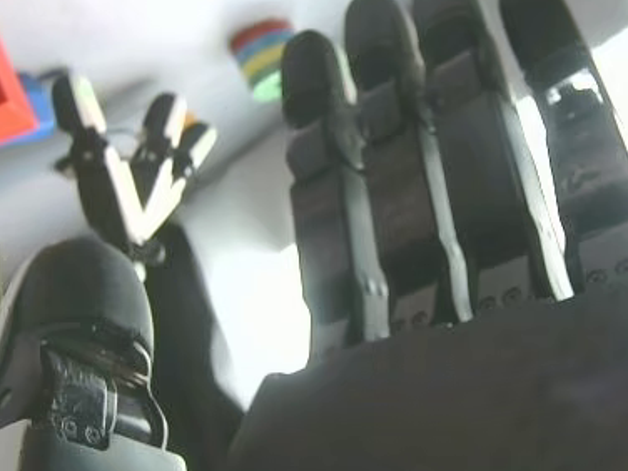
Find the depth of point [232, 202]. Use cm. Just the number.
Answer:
65.0
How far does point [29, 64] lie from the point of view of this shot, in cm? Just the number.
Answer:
29.0
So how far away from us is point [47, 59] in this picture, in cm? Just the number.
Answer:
29.1
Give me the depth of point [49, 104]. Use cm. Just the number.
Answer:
31.7
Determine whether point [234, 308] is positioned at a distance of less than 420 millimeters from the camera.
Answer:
Nope.
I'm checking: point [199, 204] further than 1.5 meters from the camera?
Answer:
Nope.
